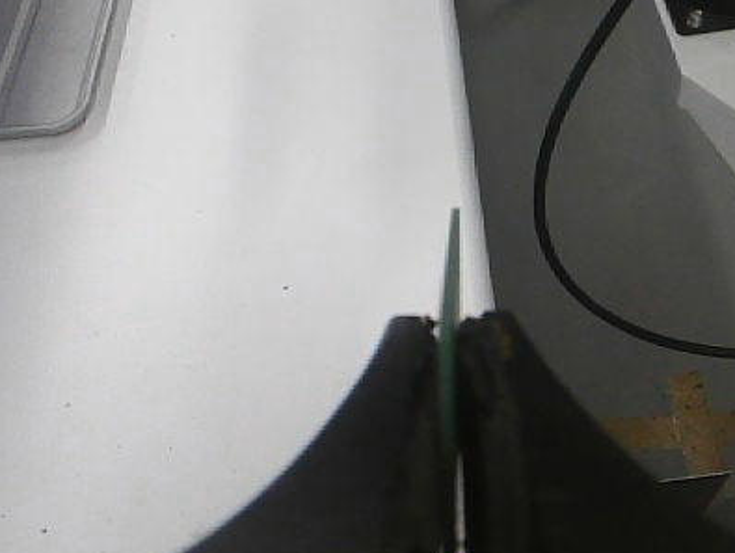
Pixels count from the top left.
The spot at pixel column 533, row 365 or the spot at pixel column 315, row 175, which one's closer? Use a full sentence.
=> The spot at pixel column 315, row 175 and the spot at pixel column 533, row 365 differ in depth, and the closer of them is the spot at pixel column 533, row 365.
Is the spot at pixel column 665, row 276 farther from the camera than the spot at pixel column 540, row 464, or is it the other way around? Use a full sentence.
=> Of the spot at pixel column 665, row 276 and the spot at pixel column 540, row 464, the one farther from the camera is the spot at pixel column 665, row 276.
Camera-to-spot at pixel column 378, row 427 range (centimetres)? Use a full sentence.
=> The distance between the lens and the spot at pixel column 378, row 427 is 9.4 centimetres.
